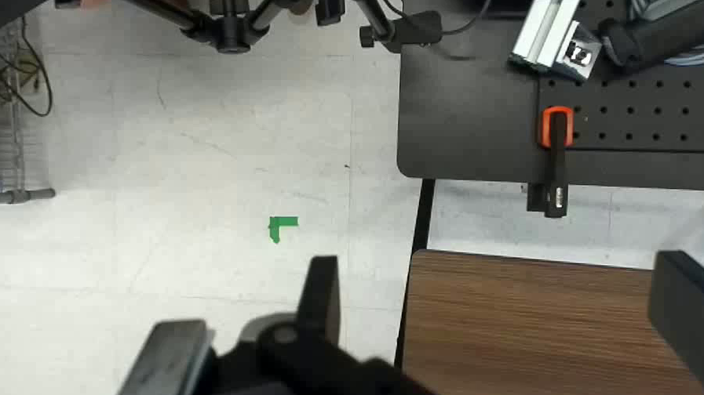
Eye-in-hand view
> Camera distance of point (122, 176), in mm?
It's 1625 mm away.
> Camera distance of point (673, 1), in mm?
That's 508 mm.
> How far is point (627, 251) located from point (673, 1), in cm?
They're about 92 cm apart.
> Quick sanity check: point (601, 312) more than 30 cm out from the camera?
Yes
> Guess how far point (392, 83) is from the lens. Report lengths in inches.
57 in or so.
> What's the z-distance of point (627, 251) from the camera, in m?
Close to 1.30 m.
